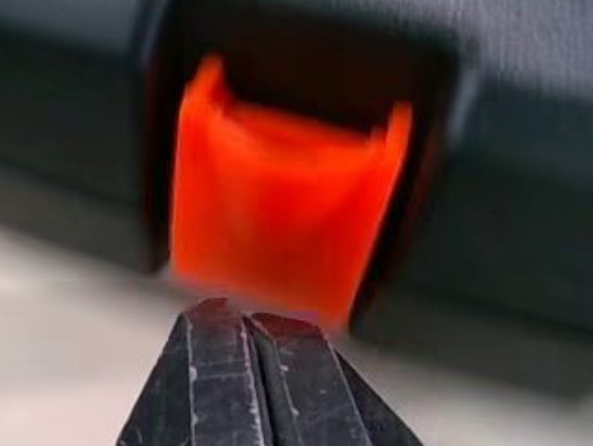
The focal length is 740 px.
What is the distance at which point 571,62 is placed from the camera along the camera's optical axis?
0.083 meters

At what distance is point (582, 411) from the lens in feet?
0.426

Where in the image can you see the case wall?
(534,237)

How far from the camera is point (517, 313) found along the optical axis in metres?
0.103

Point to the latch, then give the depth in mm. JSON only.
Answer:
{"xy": [281, 201], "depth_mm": 89}

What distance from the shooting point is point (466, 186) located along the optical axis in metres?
0.088

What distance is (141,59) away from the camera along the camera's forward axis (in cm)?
8.6

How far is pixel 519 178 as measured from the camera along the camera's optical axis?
0.280 feet

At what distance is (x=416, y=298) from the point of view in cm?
10.5

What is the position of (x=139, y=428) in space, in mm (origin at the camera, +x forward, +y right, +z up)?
(69, -15, -20)

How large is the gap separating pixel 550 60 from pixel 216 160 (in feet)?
0.122

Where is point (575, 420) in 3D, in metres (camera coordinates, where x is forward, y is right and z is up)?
(0.129, 0.047, -0.034)

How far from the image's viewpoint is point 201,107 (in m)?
0.088

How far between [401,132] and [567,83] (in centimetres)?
1.7

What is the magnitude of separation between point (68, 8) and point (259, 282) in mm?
42

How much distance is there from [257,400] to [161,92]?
0.040m
